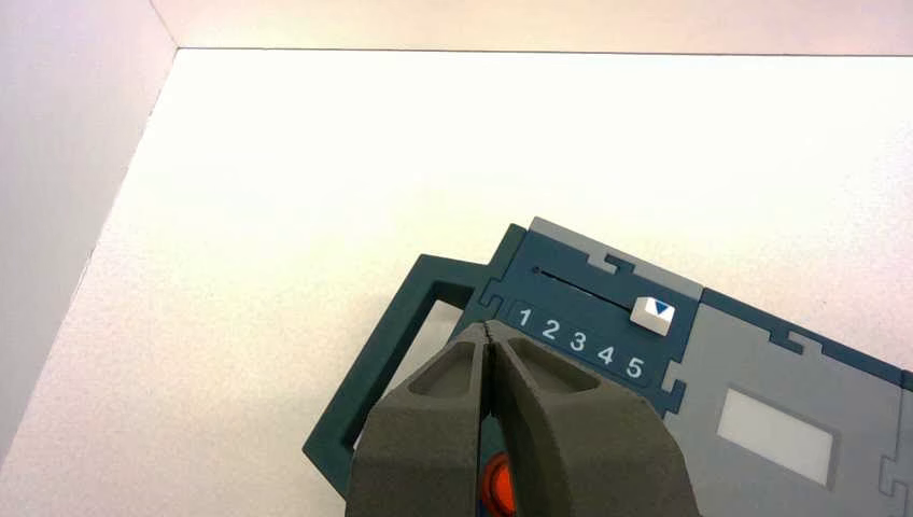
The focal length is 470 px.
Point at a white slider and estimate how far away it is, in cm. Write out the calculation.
Position in the image: (654, 315)
Edge pixels: (634, 306), (670, 322)
Size in pixels = √((670 - 634)² + (322 - 306)²) = 39 px
Real size ≈ 1.8 cm
Distance from the camera = focal length · real size / size in pixels = 470 · 1.8 / 39 = 21.7 cm
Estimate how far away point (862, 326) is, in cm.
32.5
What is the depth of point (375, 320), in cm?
34.1
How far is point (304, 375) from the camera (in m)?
0.324
